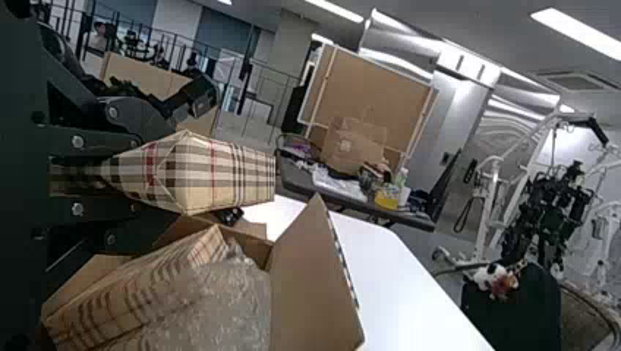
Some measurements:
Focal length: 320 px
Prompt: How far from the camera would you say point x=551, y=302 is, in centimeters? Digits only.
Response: 103.7

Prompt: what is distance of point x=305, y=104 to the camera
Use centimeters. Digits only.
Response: 346.5

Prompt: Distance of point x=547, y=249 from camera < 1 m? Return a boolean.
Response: false

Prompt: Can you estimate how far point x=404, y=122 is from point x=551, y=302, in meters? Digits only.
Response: 2.888

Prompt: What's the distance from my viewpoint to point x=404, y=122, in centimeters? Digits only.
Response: 372.0

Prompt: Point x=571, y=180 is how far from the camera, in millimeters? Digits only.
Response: 2542

